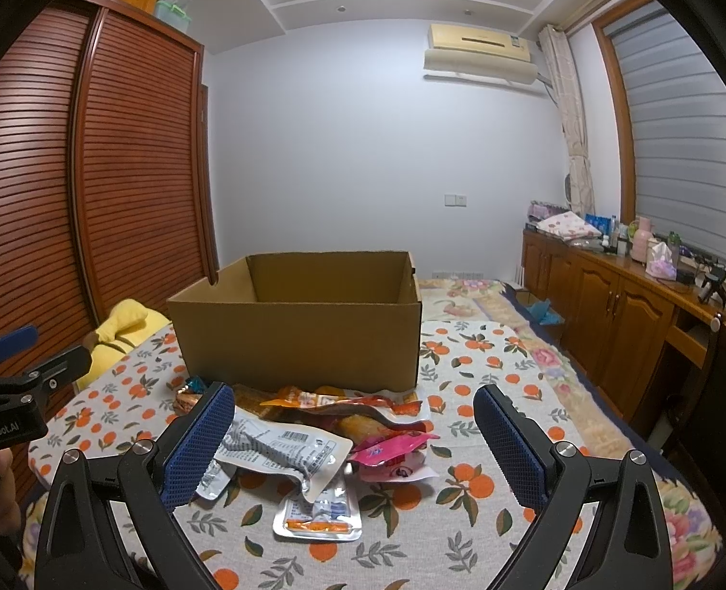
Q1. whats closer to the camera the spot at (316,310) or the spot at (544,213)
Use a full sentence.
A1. Looking at the spot at (316,310) and the spot at (544,213), what sits nearer the lens is the spot at (316,310).

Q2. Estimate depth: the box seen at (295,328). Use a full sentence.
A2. The camera is separated from the box seen at (295,328) by 30.1 centimeters.

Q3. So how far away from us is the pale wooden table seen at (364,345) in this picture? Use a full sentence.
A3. This image doesn't seem to have a pale wooden table in it.

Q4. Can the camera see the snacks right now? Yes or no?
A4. Yes

